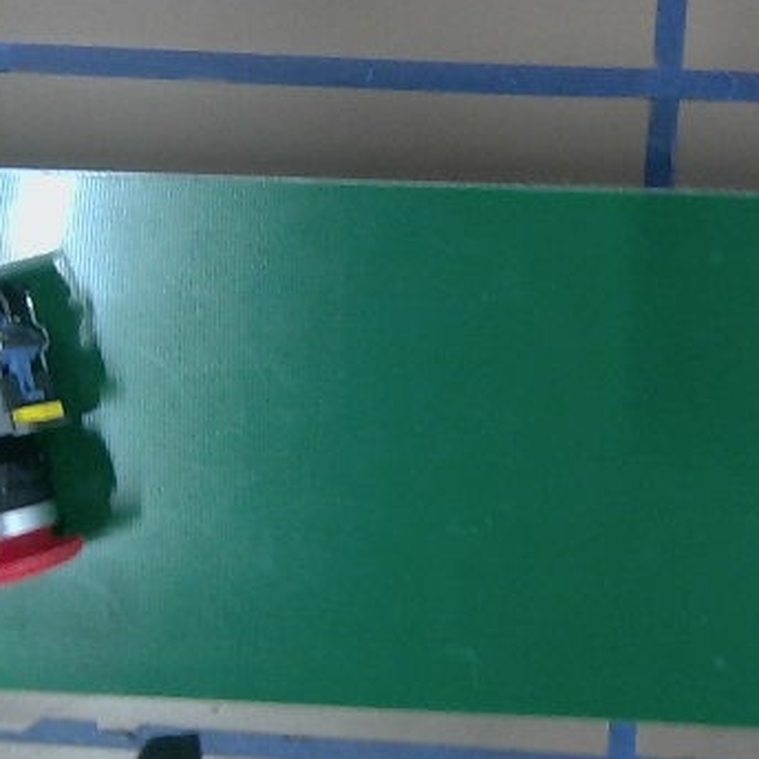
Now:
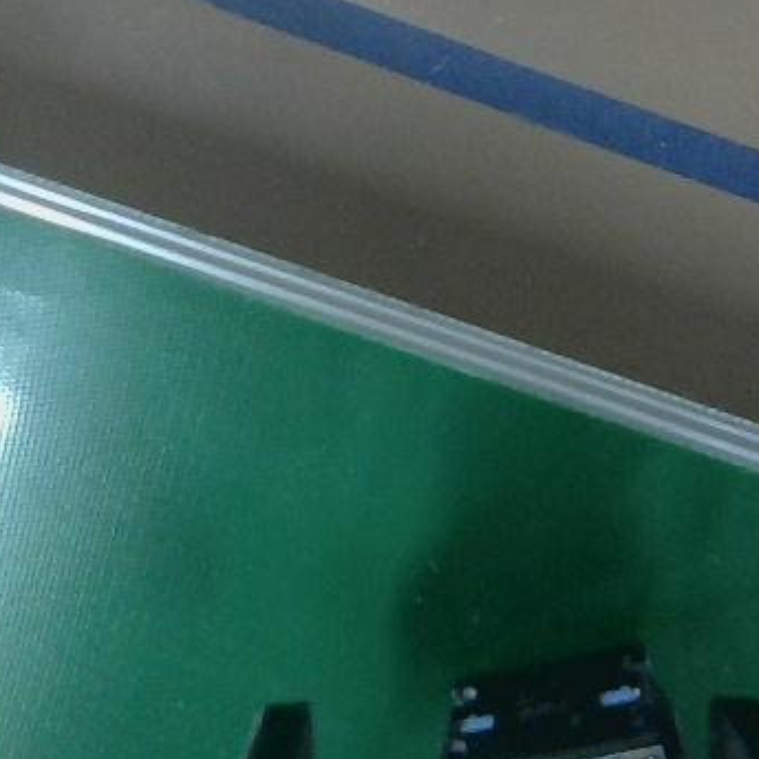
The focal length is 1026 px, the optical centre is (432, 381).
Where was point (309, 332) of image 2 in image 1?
[334, 195]
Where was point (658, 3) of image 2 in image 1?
[484, 1]
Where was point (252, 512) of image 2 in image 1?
[330, 307]
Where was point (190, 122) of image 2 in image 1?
[231, 154]
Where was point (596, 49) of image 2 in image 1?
[457, 38]
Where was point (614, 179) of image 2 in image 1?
[492, 109]
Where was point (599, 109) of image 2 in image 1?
[469, 71]
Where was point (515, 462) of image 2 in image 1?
[463, 232]
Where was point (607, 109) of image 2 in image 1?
[475, 70]
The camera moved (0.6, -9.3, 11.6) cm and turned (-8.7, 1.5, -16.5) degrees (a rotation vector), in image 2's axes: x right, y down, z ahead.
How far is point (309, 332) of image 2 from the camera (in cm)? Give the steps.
Same point in image 1: (334, 195)
Lens distortion: small
With the camera's turn undone = (334, 195) rotated by (8.7, -1.5, 16.5) degrees = (385, 4)
Disparity in y = 4 - 332 = -328 px
Pixels from centre = 4 - 381 = -377 px
Depth = (focal length · move down - pixels from centre · move ahead) / disparity = (1026 · (-9.3) - (-377) · 11.6) / (-328) = (-9541.8 - (-4373.2)) / (-328) = -5168.6 / (-328) = 15.8 cm
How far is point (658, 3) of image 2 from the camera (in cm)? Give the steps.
Same point in image 1: (484, 1)
Lens distortion: small
With the camera's turn undone = (484, 1) rotated by (8.7, -1.5, 16.5) degrees = (596, -155)
Disparity in y = -155 - 3 = -158 px
Pixels from centre = -155 - 381 = -536 px
Depth = (focal length · move down - pixels from centre · move ahead) / disparity = (1026 · (-9.3) - (-536) · 11.6) / (-158) = (-9541.8 - (-6217.6)) / (-158) = -3324.2 / (-158) = 21.0 cm
